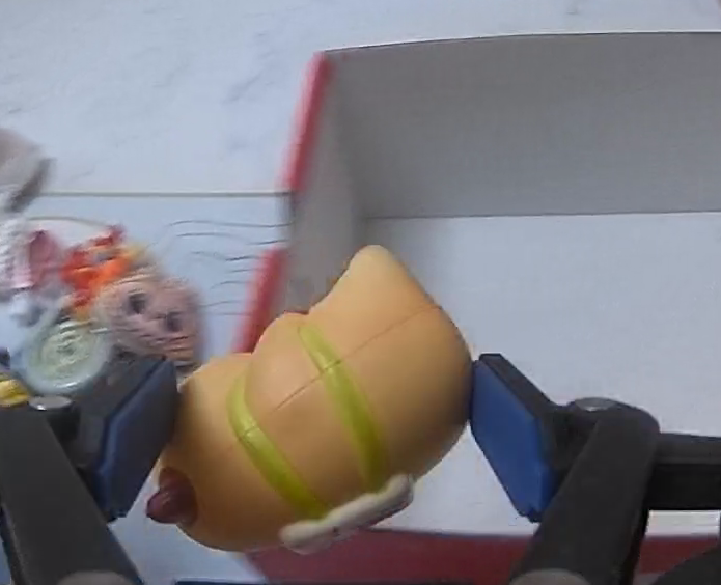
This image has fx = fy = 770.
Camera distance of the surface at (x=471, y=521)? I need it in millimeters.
299mm
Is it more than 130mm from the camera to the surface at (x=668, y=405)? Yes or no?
Yes
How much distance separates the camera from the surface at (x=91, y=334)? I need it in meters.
0.371m
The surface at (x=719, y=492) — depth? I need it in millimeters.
88mm
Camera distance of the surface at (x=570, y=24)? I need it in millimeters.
491mm
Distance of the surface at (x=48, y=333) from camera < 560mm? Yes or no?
Yes
